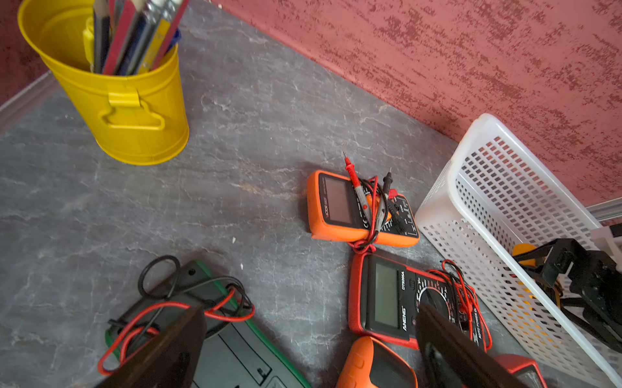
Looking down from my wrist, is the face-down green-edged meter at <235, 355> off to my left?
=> yes
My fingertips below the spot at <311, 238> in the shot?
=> yes
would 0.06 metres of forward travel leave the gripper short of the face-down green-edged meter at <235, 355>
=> no
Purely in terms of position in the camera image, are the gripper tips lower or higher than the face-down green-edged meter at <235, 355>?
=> higher
